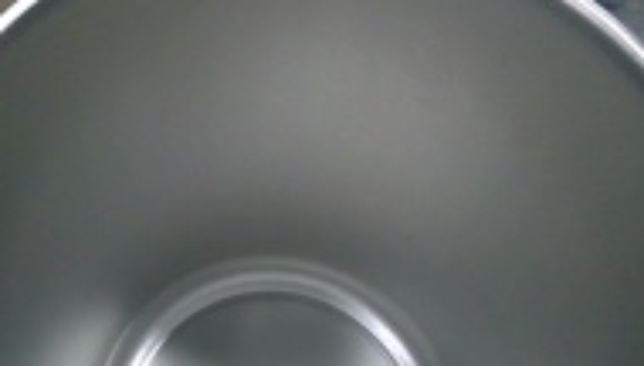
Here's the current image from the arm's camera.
### Which is the more faraway one, point <401, 252> or point <42, 350>?
(A) point <401, 252>
(B) point <42, 350>
A

### what is distance of point <245, 1> to the camera
(A) 3.6 in
(B) 2.4 in
A

### Estimate the distance that separates point <42, 350> and point <235, 123>.
(A) 1.5 in
(B) 3.4 in
(C) 2.3 in
A

### the camera and point <66, 123> more than 2 in apart?
(A) No
(B) Yes
B

